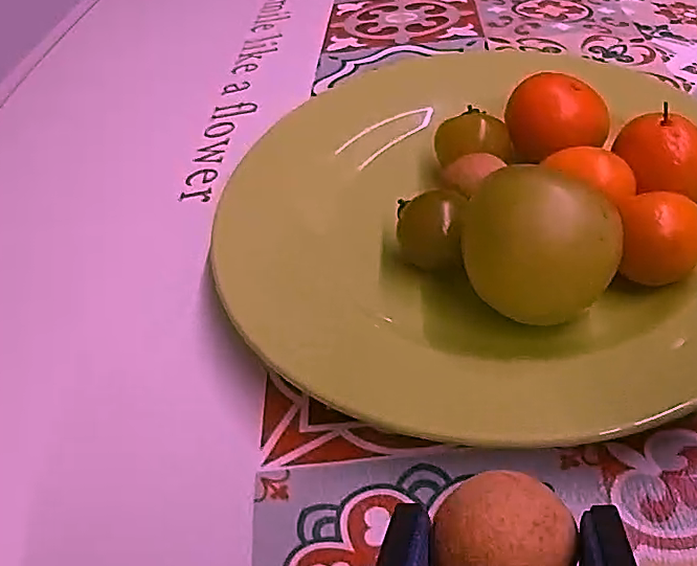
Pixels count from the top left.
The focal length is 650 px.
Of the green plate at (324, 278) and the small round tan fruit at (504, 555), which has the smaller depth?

small round tan fruit

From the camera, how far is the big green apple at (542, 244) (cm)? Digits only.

17.0

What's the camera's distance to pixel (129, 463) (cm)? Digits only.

19.6

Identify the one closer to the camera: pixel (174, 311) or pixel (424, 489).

pixel (424, 489)

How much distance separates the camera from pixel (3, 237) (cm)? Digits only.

30.8

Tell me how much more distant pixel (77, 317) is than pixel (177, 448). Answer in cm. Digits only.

5.4

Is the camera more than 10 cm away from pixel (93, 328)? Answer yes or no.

yes

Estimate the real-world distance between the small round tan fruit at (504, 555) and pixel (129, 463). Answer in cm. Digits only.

13.6

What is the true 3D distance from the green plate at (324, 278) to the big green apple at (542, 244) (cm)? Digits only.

7.9

